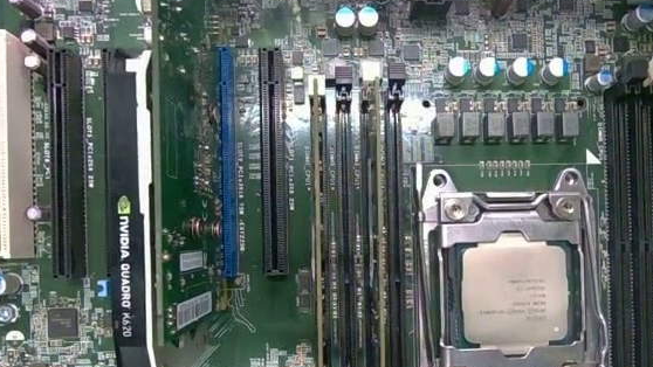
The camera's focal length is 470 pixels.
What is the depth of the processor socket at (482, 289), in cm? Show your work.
Real size ~ 7.6 cm
Edges: (416, 292), (599, 286)
Size in the image = sqrt((599 - 416)**2 + (292 - 286)**2) = 183 px
Depth = focal length * real size / size in the image = 470 * 7.6 / 183 = 19.5 cm
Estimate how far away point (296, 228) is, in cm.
19.0
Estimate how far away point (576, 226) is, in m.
0.188
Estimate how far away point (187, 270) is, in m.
0.137
